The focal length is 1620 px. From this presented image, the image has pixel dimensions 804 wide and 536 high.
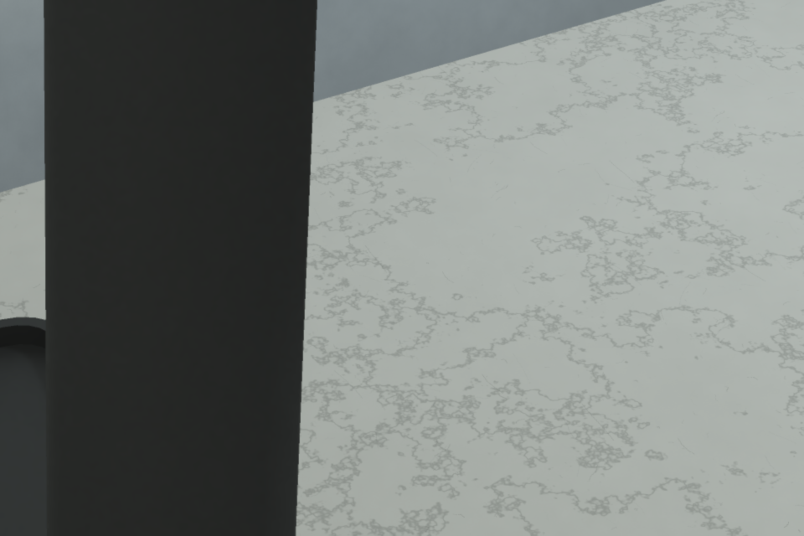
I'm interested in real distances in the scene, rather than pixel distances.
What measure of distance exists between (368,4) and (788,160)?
1.365 feet

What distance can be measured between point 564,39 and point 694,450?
49.3cm

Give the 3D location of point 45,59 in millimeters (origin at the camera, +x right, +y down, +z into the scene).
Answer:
(-75, -44, 340)

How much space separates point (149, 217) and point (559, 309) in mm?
567

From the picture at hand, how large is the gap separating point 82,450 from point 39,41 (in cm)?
84.6

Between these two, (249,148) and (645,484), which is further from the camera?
(645,484)

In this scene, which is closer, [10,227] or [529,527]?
[529,527]

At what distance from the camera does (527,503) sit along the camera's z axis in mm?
736

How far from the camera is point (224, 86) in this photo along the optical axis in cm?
32.3

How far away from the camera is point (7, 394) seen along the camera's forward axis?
0.796m

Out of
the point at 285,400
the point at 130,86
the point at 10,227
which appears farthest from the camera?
the point at 10,227

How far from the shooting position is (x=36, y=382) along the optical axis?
2.642 feet

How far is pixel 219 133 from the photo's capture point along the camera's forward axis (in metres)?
0.325

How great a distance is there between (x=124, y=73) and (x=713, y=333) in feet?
1.922

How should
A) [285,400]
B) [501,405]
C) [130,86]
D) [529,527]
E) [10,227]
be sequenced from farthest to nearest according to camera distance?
[10,227]
[501,405]
[529,527]
[285,400]
[130,86]

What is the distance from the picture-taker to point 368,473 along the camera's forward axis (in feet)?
2.473

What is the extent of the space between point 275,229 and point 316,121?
73.8 centimetres

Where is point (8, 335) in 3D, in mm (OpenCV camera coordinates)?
(-201, 34, 829)

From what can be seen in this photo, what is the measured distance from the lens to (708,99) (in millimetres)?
1108

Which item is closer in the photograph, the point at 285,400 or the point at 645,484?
the point at 285,400

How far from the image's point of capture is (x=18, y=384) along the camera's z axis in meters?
0.803

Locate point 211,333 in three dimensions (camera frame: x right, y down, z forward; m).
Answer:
(-0.040, 0.014, 0.336)

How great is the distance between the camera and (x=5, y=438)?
2.512 feet
